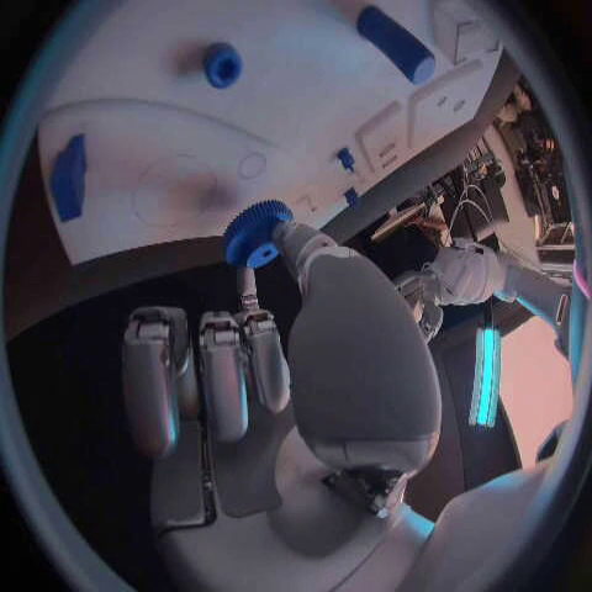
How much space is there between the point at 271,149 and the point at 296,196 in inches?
3.41

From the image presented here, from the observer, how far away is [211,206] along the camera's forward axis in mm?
132

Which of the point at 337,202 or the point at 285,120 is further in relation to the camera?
the point at 337,202

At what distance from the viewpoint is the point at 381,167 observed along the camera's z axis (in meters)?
0.197

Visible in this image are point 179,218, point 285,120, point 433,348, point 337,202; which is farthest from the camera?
point 433,348

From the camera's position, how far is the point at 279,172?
0.140 m

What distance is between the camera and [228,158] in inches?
3.88

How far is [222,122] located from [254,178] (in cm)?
6.0

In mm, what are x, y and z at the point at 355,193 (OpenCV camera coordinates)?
(106, -136, 243)

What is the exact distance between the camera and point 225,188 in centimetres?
12.2

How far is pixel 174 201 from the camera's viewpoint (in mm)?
101

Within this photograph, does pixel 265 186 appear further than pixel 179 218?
Yes

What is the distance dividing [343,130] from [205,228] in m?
0.156

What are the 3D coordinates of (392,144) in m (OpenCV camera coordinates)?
(0.128, -0.153, 0.154)

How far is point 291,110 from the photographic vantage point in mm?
85

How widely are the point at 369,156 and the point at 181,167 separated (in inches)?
7.69

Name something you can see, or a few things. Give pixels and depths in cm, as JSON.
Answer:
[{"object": "board", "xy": [310, 112], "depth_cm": 9.1}]

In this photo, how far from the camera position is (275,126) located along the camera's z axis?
0.305ft
